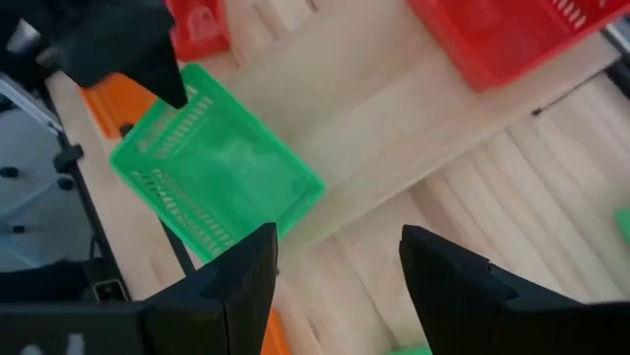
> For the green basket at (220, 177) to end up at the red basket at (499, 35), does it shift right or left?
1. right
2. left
1. right
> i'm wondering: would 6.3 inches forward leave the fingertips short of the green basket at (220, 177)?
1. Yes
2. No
1. Yes
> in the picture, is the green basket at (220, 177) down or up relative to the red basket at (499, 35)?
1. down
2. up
1. down
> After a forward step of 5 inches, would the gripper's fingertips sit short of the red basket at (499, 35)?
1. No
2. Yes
2. Yes
